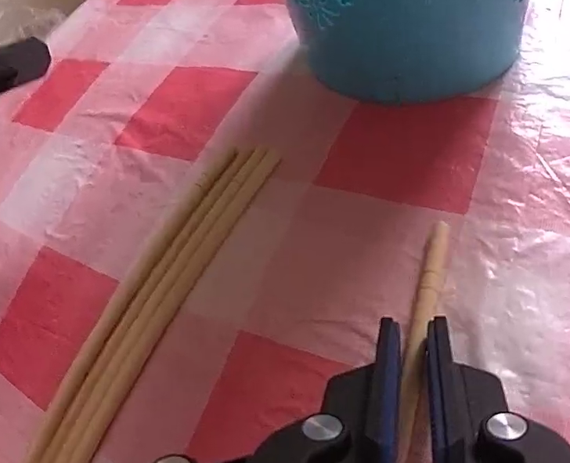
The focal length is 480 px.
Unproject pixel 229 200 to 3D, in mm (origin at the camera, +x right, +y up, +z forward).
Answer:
(-21, 11, 176)

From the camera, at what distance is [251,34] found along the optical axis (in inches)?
9.41

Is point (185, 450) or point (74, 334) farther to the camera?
point (74, 334)

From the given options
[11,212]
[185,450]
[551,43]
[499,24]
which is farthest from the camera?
[11,212]

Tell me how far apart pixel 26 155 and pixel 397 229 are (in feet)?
0.686

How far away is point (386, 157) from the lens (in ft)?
0.552

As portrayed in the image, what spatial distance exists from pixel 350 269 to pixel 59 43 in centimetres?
28.1

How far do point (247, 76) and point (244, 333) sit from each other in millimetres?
126

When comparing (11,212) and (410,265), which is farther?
(11,212)

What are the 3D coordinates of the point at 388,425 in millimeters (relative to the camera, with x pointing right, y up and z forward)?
(17, -35, 81)

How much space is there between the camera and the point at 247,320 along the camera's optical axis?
0.148 m

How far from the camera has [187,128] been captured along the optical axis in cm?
20.9

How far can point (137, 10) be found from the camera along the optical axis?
11.63 inches

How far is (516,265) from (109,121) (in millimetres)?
201

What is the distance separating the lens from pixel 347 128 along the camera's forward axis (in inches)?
7.14

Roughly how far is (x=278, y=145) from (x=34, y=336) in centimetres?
12.4

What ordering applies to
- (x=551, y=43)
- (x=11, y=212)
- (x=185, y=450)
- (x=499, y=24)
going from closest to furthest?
1. (x=185, y=450)
2. (x=499, y=24)
3. (x=551, y=43)
4. (x=11, y=212)

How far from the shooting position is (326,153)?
177mm

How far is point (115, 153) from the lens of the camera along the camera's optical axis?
21.5 centimetres

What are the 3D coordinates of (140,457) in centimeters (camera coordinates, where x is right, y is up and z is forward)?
(-4.8, -6.7, 13.2)

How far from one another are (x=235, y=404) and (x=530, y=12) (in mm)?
212

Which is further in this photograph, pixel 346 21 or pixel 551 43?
pixel 551 43

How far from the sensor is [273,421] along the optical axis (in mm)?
127
